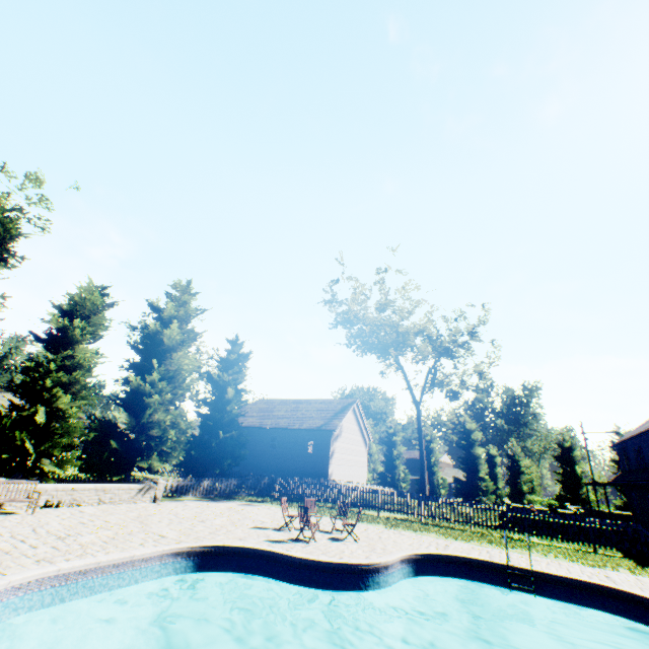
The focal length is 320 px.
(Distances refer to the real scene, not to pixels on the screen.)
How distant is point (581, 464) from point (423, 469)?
24.5 meters

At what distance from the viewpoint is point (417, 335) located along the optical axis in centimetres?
3266

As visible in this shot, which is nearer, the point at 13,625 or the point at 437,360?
the point at 13,625

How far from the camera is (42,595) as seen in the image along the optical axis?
6668mm

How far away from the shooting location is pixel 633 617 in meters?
9.00

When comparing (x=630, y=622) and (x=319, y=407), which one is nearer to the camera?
(x=630, y=622)

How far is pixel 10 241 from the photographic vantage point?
14109mm

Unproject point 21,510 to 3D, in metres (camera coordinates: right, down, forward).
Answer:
(-11.11, 6.83, 11.91)

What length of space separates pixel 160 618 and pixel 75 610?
2430 millimetres

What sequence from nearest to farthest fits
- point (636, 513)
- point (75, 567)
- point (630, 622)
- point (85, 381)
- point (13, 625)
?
point (13, 625) < point (75, 567) < point (630, 622) < point (85, 381) < point (636, 513)

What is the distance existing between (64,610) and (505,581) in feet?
40.7

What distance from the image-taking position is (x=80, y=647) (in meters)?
7.12

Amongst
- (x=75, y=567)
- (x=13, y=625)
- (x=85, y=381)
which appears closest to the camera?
(x=13, y=625)

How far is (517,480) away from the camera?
41.1 meters

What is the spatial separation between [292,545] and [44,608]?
6401 mm

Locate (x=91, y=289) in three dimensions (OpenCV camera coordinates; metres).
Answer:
(-12.55, -1.89, 17.50)

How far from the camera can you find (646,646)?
8.66m

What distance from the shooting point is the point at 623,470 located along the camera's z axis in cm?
3158

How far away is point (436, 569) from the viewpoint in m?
11.3

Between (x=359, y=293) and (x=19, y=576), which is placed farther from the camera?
(x=359, y=293)

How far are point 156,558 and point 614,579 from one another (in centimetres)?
1399

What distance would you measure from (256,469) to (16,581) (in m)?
33.6

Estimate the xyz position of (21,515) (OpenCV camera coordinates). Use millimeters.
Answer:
(-10421, 6581, 11172)
